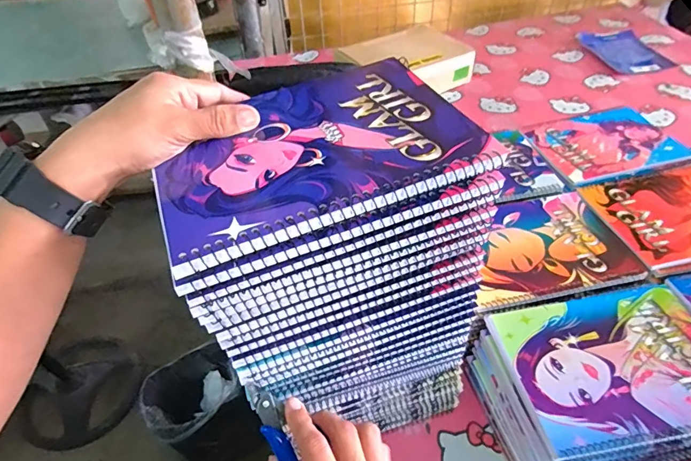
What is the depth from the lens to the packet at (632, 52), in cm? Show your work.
Edges: (577, 36), (675, 65)
Physical size across the view ≈ 26.3 cm
Size in the image = √((675 − 577)² + (65 − 36)²) = 102 px
Focal length ≈ 400 px
Distance from the camera = focal length × physical size / size in the image = 400 × 26.3 / 102 = 103.1 cm
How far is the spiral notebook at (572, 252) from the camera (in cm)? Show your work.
Edges: (477, 303), (646, 269)
Physical size across the view ≈ 21.2 cm
Size in the image = √((646 − 477)² + (303 − 269)²) = 172 px
Distance from the camera = focal length × physical size / size in the image = 400 × 21.2 / 172 = 49.3 cm
